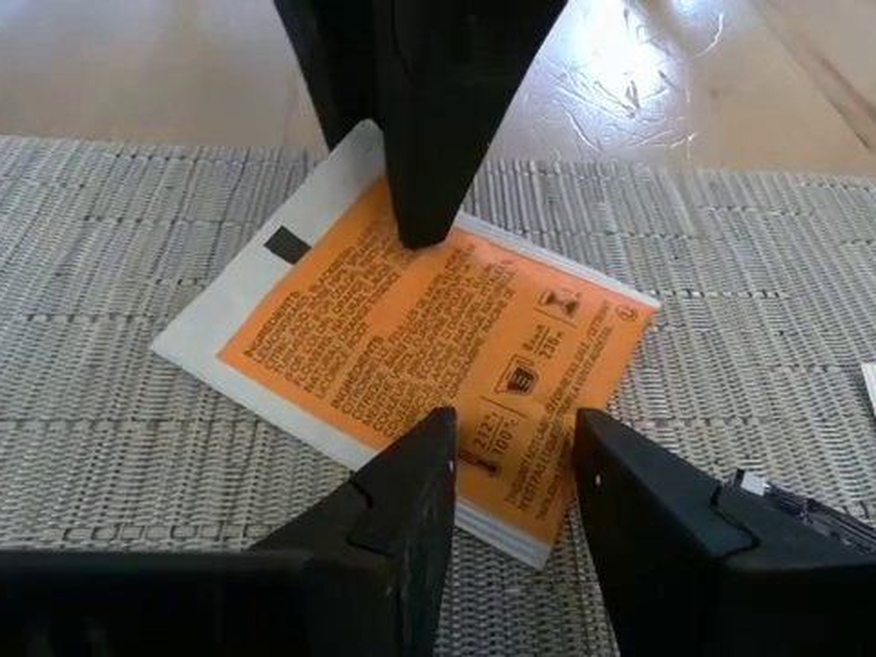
Where does the orange-and-white tea sachet located at (422,356) sit, left or right, with respect to the gripper?
left

The orange-and-white tea sachet located at (422,356) — how far ahead of the fingertips along the approach axis in millimetres? Number only.
24

To aim straight at the orange-and-white tea sachet located at (422,356), how far up or down in the gripper's frame should the gripper travel in millimetres? Number only. Count up as positive.
6

